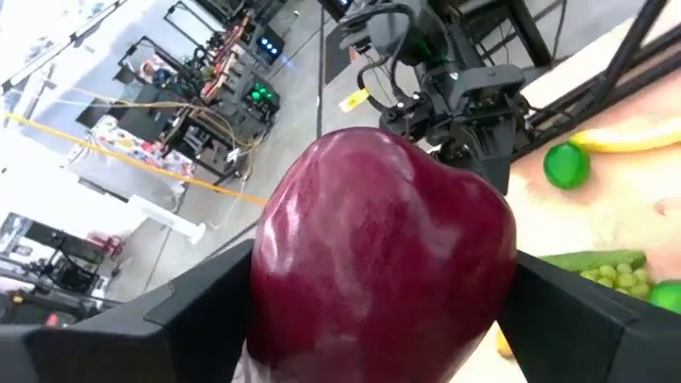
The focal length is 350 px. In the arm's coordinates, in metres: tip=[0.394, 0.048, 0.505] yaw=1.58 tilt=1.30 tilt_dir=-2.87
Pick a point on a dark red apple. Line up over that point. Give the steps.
Dark red apple: at (384, 255)
Where the gripper would land: below the picture
Error right in the picture ~ 0.020 m
Error up in the picture ~ -0.024 m, ignoring height (the point only appears above the landing spot because of the viewpoint)
Picture right, in the arm's axes = (cos(yaw), sin(yaw)) = (cos(1.58), sin(1.58)) = (-0.009, 1.000)
Picture up, in the arm's axes = (-sin(yaw), cos(yaw)) = (-1.000, -0.009)
Move = error right * picture right + error up * picture up = 0.020 * (-0.009, 1.000) + (-0.024) * (-1.000, -0.009) = (0.024, 0.020) m
Target = tip + move = (0.394, 0.048) + (0.024, 0.020) = (0.418, 0.068) m
Distance to move = sqrt(0.024**2 + 0.020**2) = 0.031 m
Lined up to begin with (within 0.02 m)? 0.031 >= 0.02, so no
